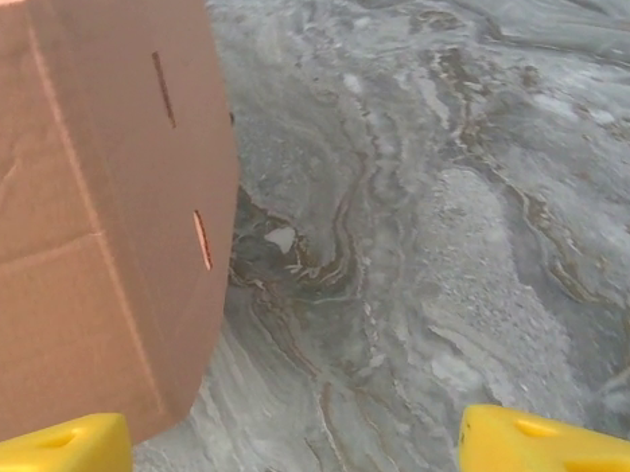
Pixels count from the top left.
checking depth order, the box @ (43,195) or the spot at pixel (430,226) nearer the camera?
The box @ (43,195)
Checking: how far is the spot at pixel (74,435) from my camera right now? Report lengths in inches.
Roughly 3.1 inches
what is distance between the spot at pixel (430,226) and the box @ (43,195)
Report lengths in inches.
Roughly 9.9 inches
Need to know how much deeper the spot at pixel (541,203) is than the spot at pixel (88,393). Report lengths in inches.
Roughly 7.8 inches
